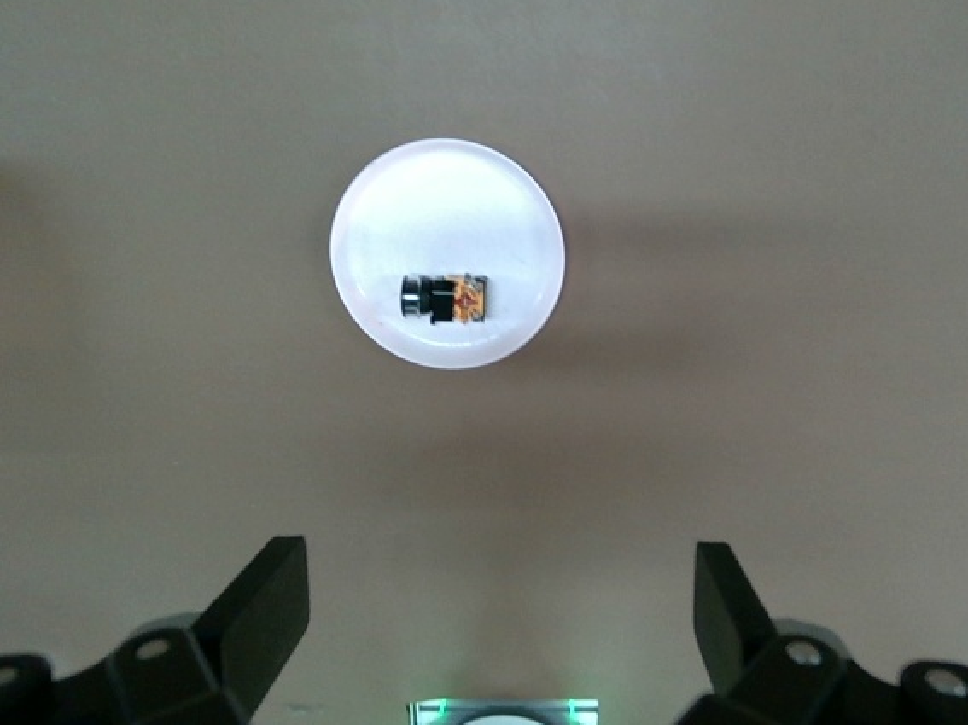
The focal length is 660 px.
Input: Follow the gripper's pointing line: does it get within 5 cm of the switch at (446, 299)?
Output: no
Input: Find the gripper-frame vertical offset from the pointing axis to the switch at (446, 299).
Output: It's 1.3 in up in the gripper's frame.
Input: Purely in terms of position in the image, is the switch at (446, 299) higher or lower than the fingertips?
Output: In the image, the switch at (446, 299) appears higher than the fingertips.
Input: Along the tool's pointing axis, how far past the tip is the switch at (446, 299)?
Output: That'd be 14.2 in.
